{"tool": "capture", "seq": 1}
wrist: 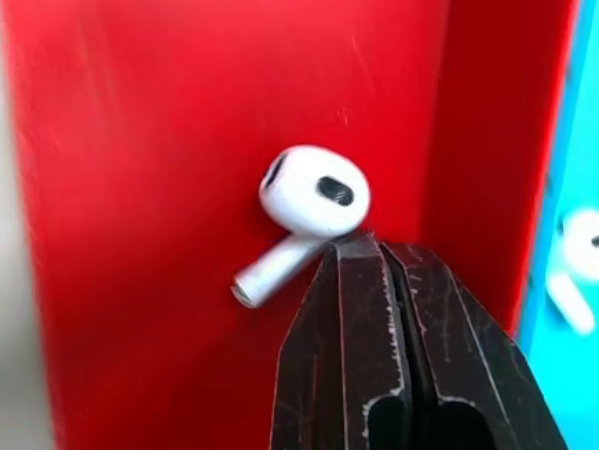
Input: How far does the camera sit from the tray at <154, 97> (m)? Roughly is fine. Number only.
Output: 0.09
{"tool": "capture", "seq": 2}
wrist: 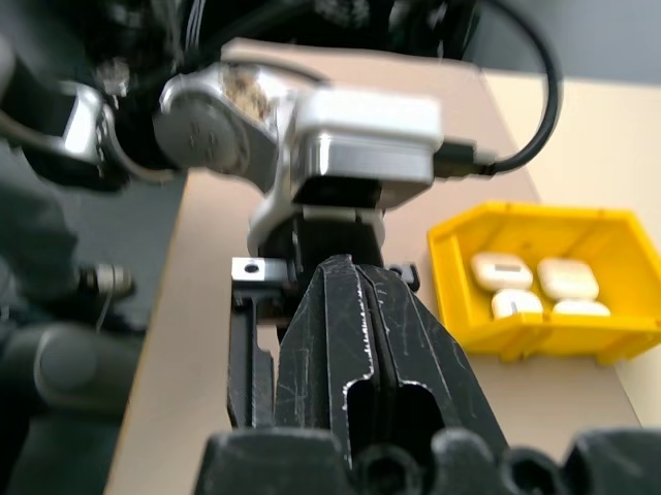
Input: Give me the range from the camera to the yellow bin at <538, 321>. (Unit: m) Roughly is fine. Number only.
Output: 0.29
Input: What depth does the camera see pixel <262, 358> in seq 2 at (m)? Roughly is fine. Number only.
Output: 0.14
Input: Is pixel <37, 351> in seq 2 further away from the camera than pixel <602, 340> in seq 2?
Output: Yep.
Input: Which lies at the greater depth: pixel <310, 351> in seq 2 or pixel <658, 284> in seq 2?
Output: pixel <658, 284> in seq 2
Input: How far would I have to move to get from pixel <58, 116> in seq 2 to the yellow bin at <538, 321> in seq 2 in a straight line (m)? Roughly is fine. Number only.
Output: 0.36
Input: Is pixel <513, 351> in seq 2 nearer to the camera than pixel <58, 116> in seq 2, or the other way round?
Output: pixel <58, 116> in seq 2
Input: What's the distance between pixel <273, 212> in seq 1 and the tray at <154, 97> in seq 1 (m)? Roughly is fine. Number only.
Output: 0.03
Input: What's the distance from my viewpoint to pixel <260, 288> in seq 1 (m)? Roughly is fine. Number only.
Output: 0.10
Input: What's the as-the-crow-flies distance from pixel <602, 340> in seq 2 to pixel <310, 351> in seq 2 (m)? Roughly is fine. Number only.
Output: 0.34
